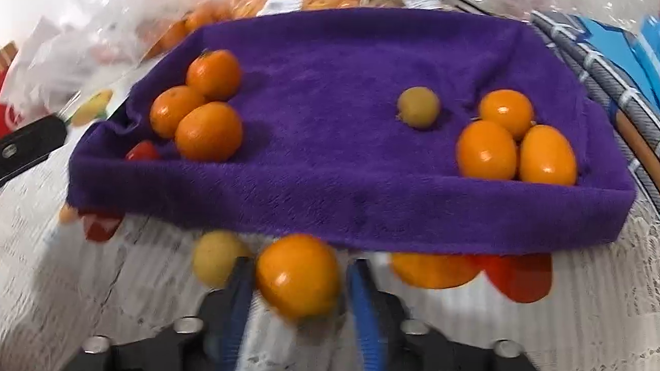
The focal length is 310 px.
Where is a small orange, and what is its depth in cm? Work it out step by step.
Pixel: (299, 274)
Edge pixels: (288, 236), (309, 319)
Apparent size = √((309 − 288)² + (319 − 236)²) = 86 px
Actual size ≈ 3.2 cm
Depth = focal length × actual size / apparent size = 310 × 3.2 / 86 = 11.5 cm
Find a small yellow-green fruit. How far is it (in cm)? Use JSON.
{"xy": [418, 106], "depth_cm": 16.8}
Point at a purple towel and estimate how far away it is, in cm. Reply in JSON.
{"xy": [347, 86], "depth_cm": 22.0}
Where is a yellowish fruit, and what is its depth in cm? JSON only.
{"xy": [218, 256], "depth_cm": 12.5}
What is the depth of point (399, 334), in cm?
7.6
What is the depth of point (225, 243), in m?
0.128
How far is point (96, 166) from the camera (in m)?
0.162
